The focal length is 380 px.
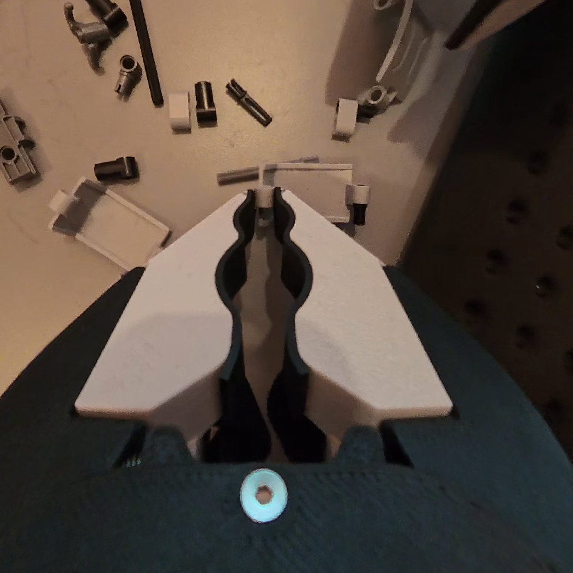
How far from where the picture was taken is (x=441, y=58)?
15.9cm

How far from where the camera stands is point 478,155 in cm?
15.1

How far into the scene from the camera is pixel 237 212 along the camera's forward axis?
4.52 inches

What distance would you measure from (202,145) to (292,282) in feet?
0.272

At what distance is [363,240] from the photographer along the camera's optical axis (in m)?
0.167

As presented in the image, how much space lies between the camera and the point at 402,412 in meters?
0.068

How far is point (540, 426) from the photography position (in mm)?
67

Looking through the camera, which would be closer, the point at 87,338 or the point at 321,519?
the point at 321,519

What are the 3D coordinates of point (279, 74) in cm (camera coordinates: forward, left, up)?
(15.2, 0.3, 9.2)

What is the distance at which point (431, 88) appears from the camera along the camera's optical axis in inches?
6.32

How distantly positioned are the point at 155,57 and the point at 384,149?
0.106 m

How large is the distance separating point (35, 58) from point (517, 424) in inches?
7.69

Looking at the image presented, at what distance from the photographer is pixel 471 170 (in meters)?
0.151

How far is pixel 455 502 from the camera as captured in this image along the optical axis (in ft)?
0.178

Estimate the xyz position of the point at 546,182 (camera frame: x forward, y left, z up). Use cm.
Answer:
(15.0, -10.2, 4.2)

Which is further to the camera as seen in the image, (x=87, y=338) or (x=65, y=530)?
(x=87, y=338)

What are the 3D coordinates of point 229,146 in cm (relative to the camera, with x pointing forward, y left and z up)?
(15.4, 2.4, 6.1)

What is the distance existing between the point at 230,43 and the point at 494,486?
16.6cm

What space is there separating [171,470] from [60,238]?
0.131 m

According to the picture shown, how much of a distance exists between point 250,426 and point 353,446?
118 millimetres
